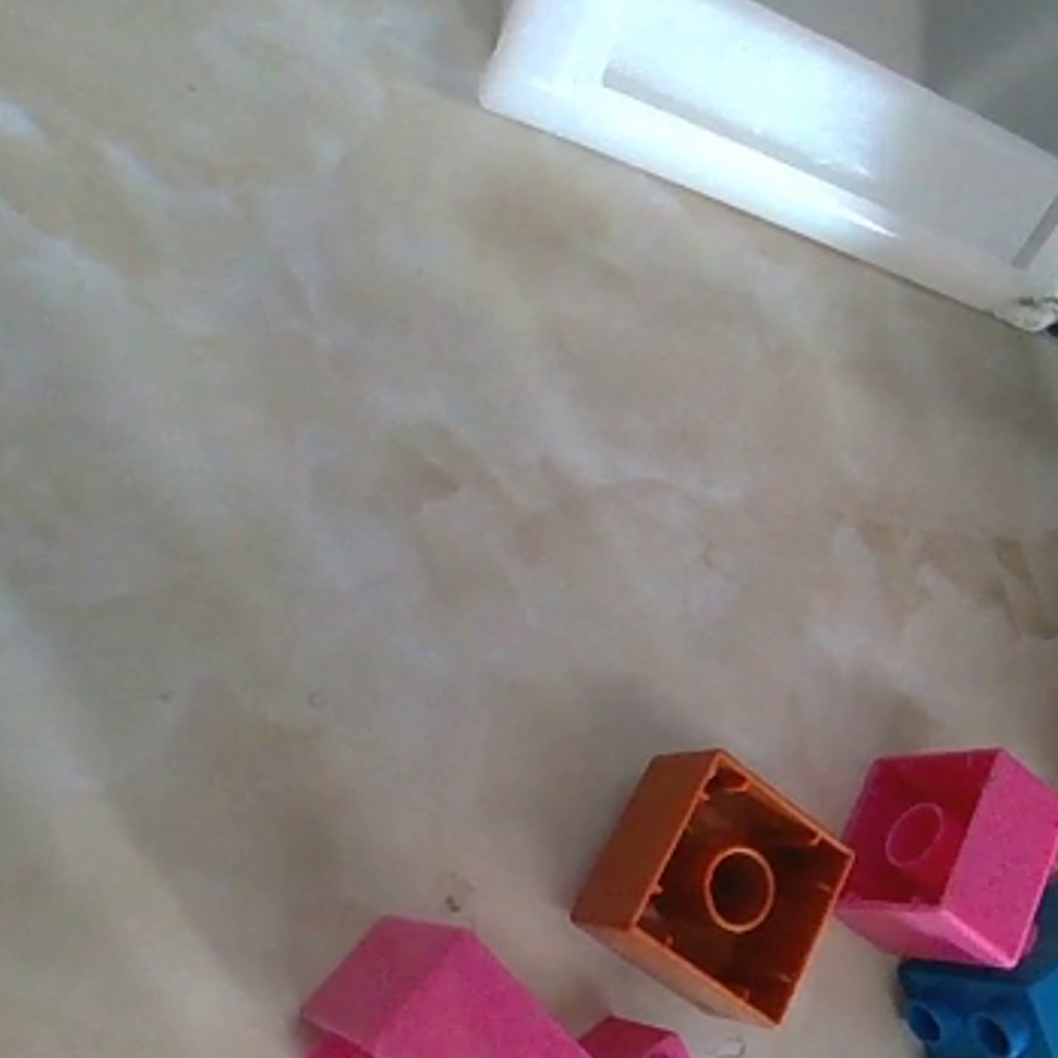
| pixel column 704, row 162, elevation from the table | 3 centimeters. |
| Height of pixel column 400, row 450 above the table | 0 centimeters. |
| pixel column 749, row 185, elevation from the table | 3 centimeters. |
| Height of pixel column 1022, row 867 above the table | 3 centimeters. |
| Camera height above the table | 18 centimeters. |
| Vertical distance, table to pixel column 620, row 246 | 0 centimeters. |
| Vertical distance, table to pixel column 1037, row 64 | 4 centimeters. |
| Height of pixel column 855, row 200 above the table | 3 centimeters. |
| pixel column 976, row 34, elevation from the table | 2 centimeters. |
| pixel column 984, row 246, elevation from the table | 3 centimeters. |
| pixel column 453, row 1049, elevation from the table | 3 centimeters. |
